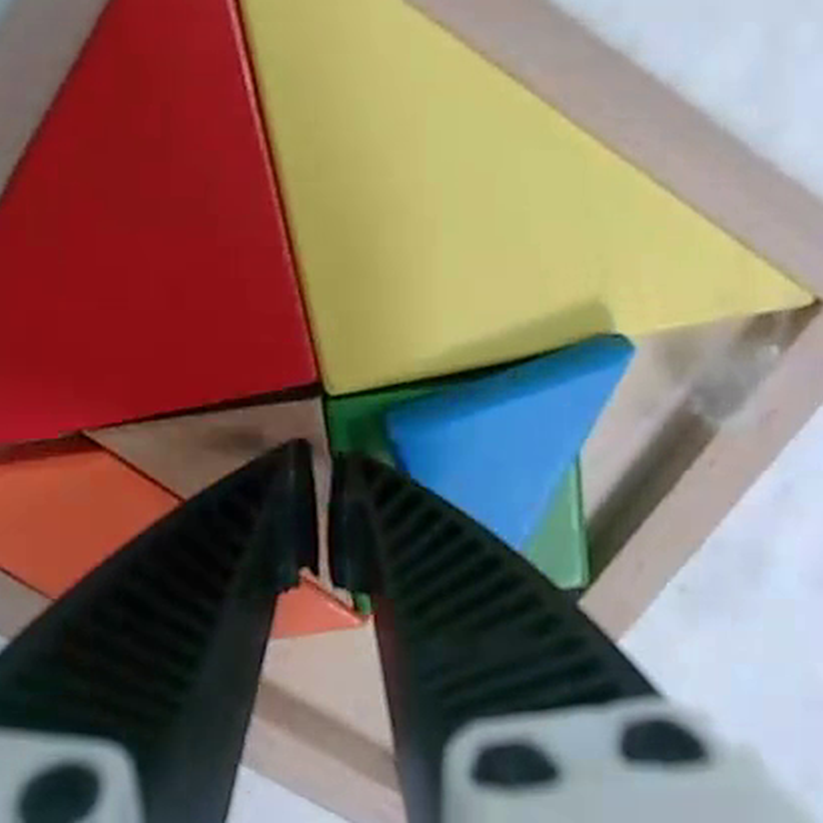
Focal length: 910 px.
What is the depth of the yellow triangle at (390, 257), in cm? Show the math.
Physical size ≈ 4.7 cm
Edges: (318, 358), (517, 82)
Apparent size = √((517 - 318)² + (358 - 82)²) = 340 px
Depth = focal length · physical size / apparent size = 910 · 4.7 / 340 = 12.6 cm
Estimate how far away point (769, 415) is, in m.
0.138
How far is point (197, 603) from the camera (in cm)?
9.7
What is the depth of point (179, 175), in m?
0.125
